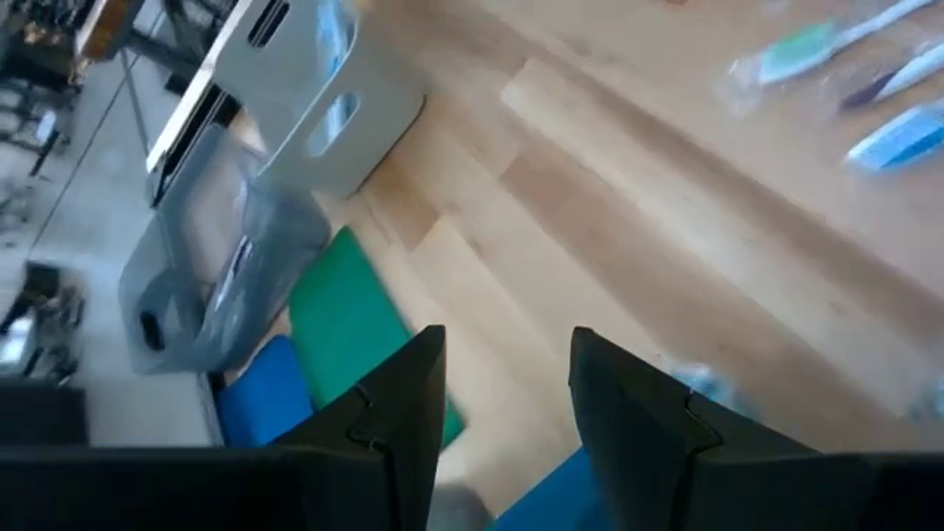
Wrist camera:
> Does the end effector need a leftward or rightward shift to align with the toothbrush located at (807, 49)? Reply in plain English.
To grasp the toothbrush located at (807, 49), the jaws have to slide right.
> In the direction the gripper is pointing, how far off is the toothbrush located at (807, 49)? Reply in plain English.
The forward offset of the toothbrush located at (807, 49) from the gripper's fingertips along the approach axis is 155 mm.
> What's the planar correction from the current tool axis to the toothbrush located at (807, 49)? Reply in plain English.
The alignment correction needed for the toothbrush located at (807, 49) in the gripper frame is 150 mm right and 78 mm up.
